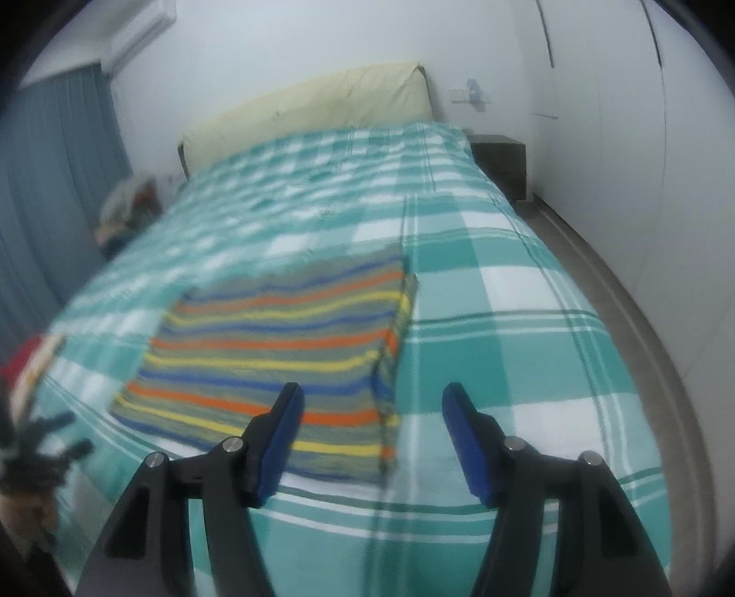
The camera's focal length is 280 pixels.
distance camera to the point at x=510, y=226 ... 37.1 cm
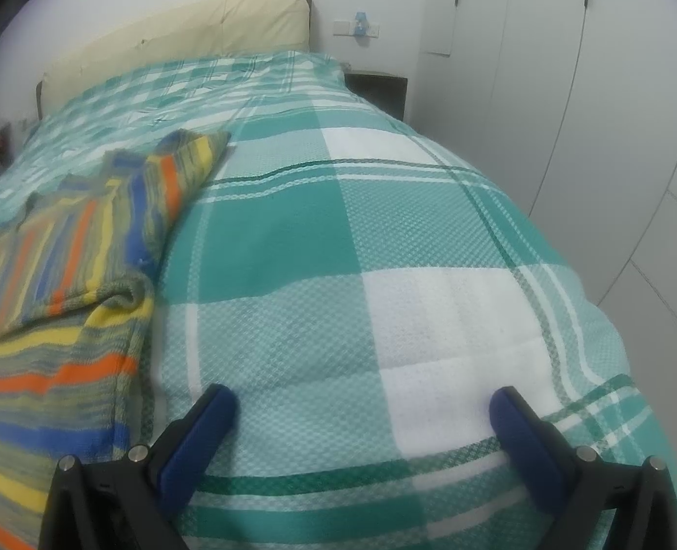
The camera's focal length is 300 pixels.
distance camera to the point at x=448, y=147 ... 129.5 cm
